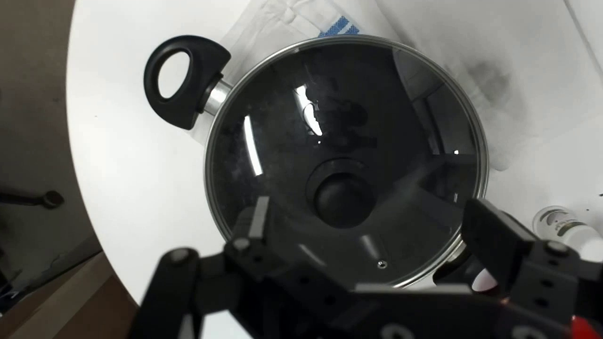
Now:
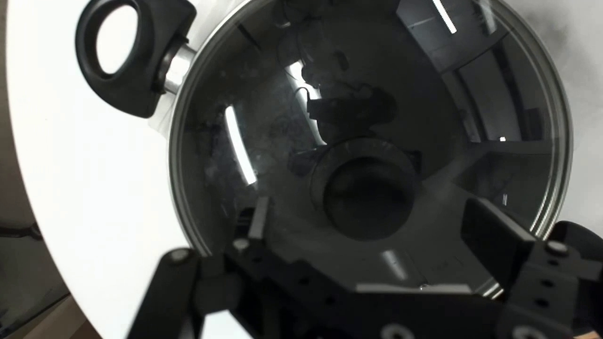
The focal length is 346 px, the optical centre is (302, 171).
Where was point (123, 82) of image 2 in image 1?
[175, 105]
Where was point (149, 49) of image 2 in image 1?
[197, 84]
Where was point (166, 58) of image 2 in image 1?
[207, 90]
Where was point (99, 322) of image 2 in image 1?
[128, 280]
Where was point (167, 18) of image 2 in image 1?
[210, 62]
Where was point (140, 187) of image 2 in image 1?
[169, 175]
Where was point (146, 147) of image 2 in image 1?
[176, 143]
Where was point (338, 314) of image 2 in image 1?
on the gripper
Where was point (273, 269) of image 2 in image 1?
on the gripper
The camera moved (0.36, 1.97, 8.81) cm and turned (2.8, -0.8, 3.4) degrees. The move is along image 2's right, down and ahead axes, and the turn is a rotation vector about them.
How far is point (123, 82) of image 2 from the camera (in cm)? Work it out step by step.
Match in image 1: (175, 105)
Lens distortion: small
Corrected for the turn = (175, 105) rotated by (-2.8, 0.8, -3.4) degrees = (178, 130)
Shift in x = 178 − 123 = 55 px
Pixels from centre = 178 − 302 = -124 px
Depth = (focal length × move right − pixels from centre × move ahead) ÷ shift = (346 × 0.36 − (-124) × 8.81) ÷ 55 = (124.56 − (-1092.44)) ÷ 55 = 1217 ÷ 55 = 22.1 cm
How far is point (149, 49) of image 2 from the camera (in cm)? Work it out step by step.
Match in image 1: (197, 84)
Lens distortion: small
Corrected for the turn = (197, 84) rotated by (-2.8, 0.8, -3.4) degrees = (199, 108)
Shift in y = 108 − 49 = 59 px
Pixels from centre = 108 − 171 = -63 px
Depth = (focal length × move down − pixels from centre × move ahead) ÷ shift = (346 × 1.97 − (-63) × 8.81) ÷ 59 = (681.62 − (-555.03)) ÷ 59 = 1236.65 ÷ 59 = 21.0 cm
